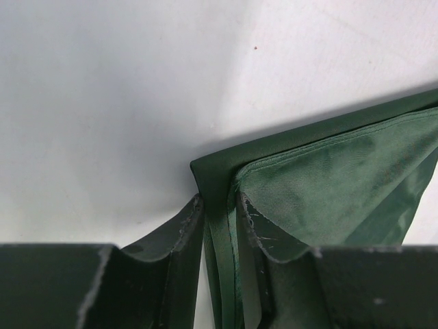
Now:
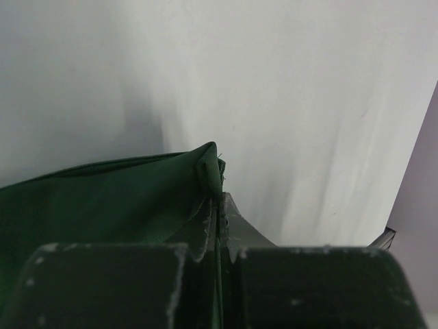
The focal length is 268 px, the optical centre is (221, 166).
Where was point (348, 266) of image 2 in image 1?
on the gripper
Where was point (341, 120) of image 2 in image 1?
out of view
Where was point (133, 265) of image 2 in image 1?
on the gripper
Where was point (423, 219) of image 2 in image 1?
out of view
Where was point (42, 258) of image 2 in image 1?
on the gripper
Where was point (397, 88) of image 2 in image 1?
out of view
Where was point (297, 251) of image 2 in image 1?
on the gripper
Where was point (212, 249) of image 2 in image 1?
on the gripper
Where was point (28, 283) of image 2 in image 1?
on the gripper
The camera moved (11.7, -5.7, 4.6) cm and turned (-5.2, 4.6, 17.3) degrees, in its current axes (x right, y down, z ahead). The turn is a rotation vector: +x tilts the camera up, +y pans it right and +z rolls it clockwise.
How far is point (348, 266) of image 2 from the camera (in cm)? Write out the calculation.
In image 1: it moves with the camera, so can't triangulate
Depth by eye: about 3.3 cm
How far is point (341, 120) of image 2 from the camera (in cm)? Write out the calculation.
In image 1: out of view, so can't triangulate
Depth by eye: about 28.5 cm
